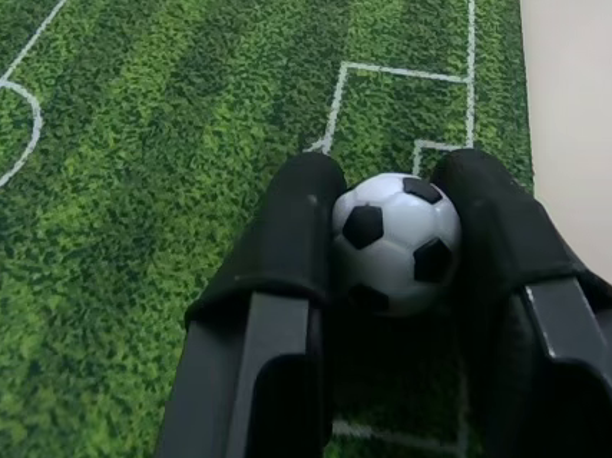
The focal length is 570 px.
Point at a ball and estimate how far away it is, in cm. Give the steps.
Location: (394, 244)
Edges: (397, 173), (397, 315)
Apparent span = 315 - 173 = 142 px
Physical span ≈ 2.0 cm
Depth = focal length * physical span / apparent span = 570 * 2.0 / 142 = 8.0 cm
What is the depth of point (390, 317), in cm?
8.2
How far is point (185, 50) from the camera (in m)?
0.137
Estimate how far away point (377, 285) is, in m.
0.077
